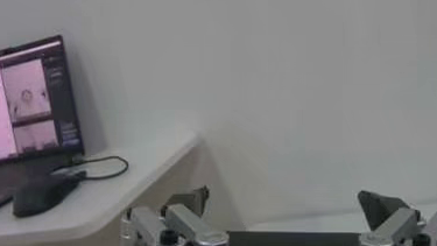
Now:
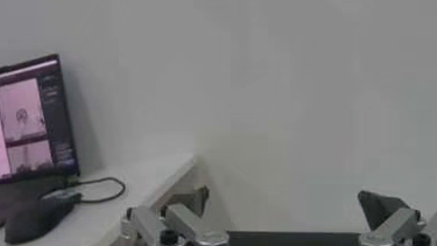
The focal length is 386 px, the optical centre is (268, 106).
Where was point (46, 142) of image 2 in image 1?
[51, 122]
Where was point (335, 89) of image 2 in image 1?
[335, 70]
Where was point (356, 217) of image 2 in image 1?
[354, 196]
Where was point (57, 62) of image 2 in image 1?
[61, 43]
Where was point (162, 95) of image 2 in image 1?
[165, 76]
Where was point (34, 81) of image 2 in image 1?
[38, 61]
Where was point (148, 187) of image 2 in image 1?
[151, 165]
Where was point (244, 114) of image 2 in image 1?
[245, 95]
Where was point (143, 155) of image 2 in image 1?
[147, 135]
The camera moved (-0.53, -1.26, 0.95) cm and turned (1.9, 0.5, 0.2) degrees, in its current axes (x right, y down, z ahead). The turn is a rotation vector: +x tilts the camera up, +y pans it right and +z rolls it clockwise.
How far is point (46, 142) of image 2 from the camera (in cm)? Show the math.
In image 1: (51, 122)
Lens distortion: small
With the camera's turn undone = (51, 122) rotated by (-1.9, -0.5, -0.2) degrees = (46, 136)
Disparity in y = 136 - 142 = -6 px, too small to triangulate
Estimated depth ~ 79.5 cm
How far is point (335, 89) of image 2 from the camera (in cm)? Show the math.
In image 1: (335, 70)
Lens distortion: small
With the camera's turn undone = (335, 70) rotated by (-1.9, -0.5, -0.2) degrees = (331, 83)
Disparity in y = 83 - 89 = -6 px, too small to triangulate
Estimated depth ~ 70.1 cm
